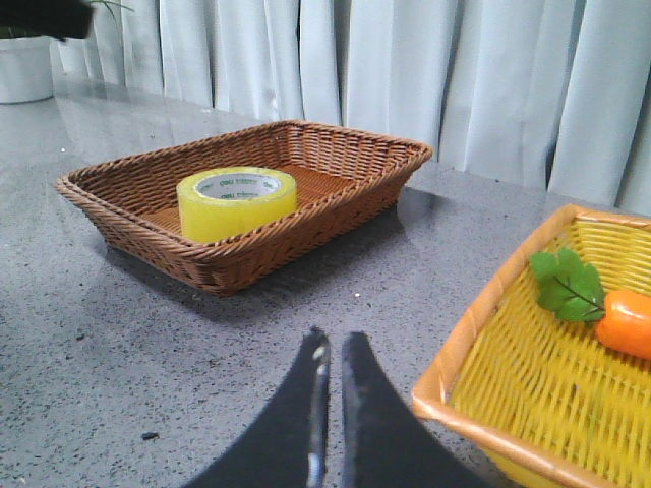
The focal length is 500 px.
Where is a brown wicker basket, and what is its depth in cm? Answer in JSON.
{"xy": [351, 173], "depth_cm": 63.4}
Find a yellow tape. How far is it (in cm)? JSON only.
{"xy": [225, 202], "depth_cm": 42.8}
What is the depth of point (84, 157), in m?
0.756
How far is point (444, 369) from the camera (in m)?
0.242
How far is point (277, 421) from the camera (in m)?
0.078
